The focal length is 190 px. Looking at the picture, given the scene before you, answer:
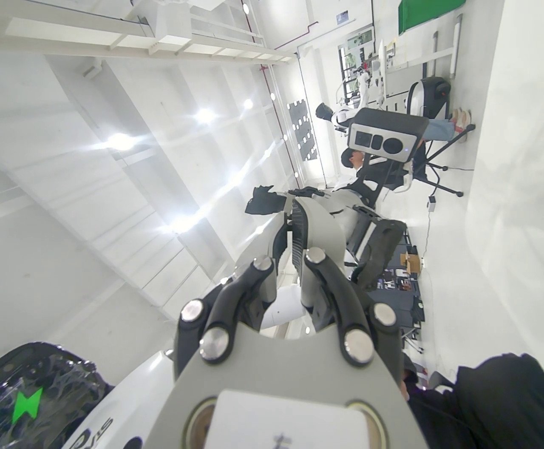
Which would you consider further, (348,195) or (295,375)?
(348,195)

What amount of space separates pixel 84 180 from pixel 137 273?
209.4cm

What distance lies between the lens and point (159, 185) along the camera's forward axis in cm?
450.2

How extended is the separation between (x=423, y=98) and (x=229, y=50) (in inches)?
208.15

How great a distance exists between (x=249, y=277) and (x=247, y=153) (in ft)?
20.207

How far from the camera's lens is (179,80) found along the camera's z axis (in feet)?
14.940

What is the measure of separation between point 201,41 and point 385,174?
6.171m

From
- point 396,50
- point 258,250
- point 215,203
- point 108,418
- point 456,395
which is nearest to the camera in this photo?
point 258,250

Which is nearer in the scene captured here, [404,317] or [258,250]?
[258,250]

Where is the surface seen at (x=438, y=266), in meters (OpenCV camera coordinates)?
(2.177, 0.822, 2.736)

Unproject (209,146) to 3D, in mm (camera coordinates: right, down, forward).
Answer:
(-2117, -1712, 5052)

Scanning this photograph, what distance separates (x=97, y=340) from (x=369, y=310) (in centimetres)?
564.4

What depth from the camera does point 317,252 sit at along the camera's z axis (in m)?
0.086

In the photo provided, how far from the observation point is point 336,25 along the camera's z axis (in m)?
5.211

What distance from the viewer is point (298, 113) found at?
6719 millimetres

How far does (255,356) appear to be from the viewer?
5.7 centimetres

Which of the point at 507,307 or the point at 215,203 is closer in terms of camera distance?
the point at 507,307

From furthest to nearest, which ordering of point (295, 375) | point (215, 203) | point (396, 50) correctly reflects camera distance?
point (215, 203), point (396, 50), point (295, 375)

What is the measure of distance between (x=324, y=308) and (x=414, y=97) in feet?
9.374

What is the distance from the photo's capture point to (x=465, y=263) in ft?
6.181

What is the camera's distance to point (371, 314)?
6.8 centimetres

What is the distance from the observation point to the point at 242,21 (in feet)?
18.494

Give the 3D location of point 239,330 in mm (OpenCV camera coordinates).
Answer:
(-17, 41, 64)
